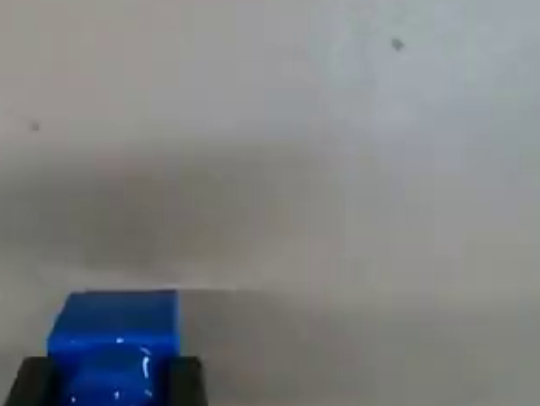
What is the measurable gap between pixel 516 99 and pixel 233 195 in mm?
79

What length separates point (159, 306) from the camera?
0.180m

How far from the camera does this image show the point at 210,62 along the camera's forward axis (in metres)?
0.187

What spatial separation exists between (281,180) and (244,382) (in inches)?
2.26

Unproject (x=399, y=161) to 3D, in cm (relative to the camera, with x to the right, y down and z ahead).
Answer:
(3.4, -1.2, 19.2)

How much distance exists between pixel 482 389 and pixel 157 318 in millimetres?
92

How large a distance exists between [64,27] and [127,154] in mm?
40

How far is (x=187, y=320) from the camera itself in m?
0.194

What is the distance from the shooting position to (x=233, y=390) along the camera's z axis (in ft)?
0.647

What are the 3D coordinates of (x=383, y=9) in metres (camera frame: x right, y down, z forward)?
(0.030, -0.052, 0.187)

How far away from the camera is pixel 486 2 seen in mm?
188

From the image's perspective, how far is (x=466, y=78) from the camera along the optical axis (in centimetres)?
19.0

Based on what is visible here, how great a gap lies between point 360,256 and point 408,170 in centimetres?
2.7

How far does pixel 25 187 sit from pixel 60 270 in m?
0.026

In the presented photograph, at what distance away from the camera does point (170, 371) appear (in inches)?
5.83

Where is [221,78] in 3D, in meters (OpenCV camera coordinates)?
(-0.014, -0.034, 0.187)

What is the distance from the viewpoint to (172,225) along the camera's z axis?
191 mm

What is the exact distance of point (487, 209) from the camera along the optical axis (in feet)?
0.639
